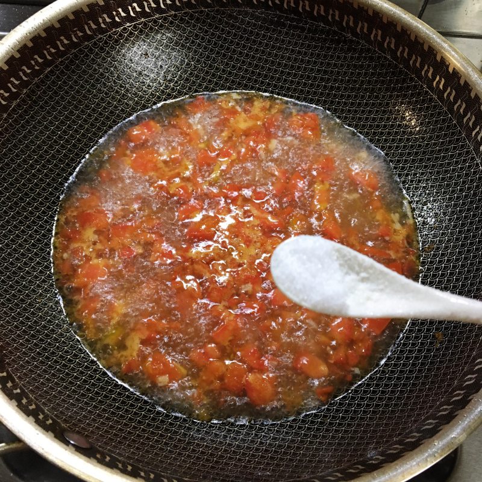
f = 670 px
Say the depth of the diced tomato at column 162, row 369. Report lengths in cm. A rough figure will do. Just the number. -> 37
